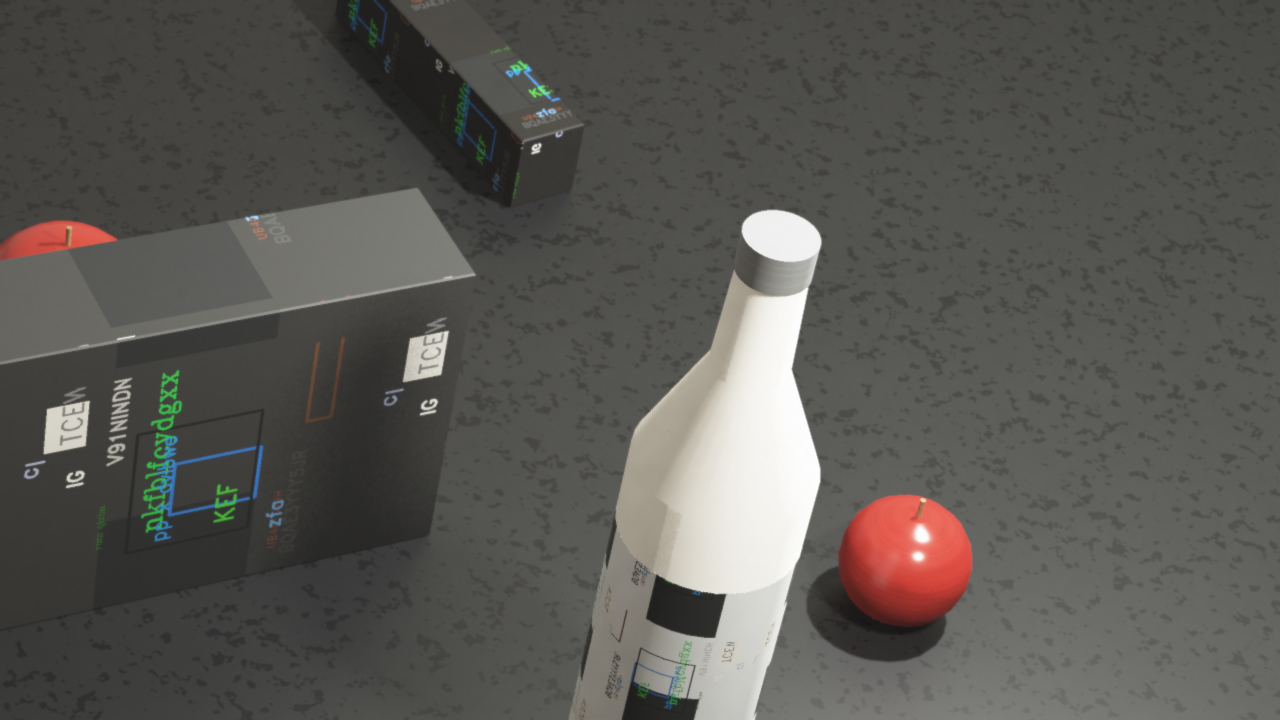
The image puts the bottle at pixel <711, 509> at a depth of 1.37 m.
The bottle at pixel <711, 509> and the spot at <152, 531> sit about 0.28 m from each other.
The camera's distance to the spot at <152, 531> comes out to 1.52 m.
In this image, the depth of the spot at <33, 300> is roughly 1.45 m.
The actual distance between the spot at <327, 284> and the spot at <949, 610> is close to 0.33 m.
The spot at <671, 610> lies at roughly 1.40 m from the camera.
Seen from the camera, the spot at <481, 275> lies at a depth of 1.75 m.
